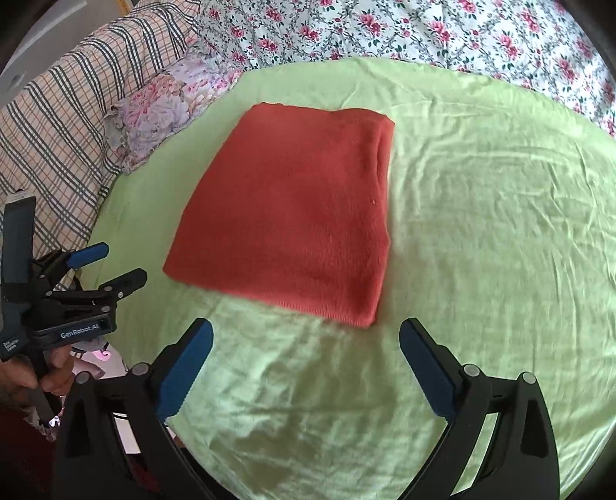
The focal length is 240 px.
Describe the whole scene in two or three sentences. A folded red knit cloth or garment lies on a light green sheet, with floral and plaid fabrics along the top and left edges. Two blue-padded gripper jaws reach in from the bottom of the view. At the left, a hand holds another black gripper with a blue pad.
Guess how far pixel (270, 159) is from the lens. About 25.5 cm.
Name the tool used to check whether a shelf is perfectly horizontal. A spirit level
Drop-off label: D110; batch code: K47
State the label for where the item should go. D110
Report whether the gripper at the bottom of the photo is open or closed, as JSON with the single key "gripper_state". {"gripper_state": "open"}
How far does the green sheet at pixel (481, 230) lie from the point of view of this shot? About 18.2 cm.
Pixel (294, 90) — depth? About 40.9 cm.
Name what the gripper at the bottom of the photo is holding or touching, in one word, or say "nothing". Nothing
